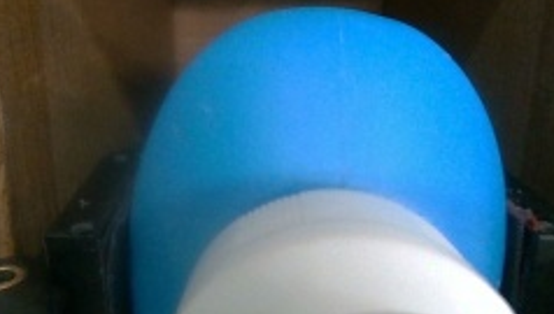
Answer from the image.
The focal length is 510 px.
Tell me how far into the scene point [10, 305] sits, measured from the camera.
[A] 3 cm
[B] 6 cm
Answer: B
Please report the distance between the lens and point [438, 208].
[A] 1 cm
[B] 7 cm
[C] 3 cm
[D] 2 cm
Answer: B
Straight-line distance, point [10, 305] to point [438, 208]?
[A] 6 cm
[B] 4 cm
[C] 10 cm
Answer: A
